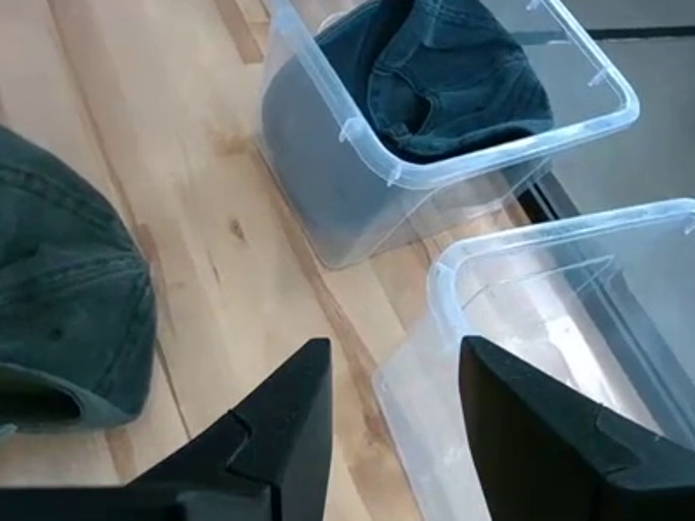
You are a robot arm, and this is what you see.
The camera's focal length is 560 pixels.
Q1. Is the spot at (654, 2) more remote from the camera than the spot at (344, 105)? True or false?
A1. True.

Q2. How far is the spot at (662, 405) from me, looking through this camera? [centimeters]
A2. 46.6

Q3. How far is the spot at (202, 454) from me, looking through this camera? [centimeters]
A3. 6.3

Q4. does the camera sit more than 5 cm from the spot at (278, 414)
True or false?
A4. True.

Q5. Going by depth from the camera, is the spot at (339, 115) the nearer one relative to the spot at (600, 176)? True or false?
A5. True.

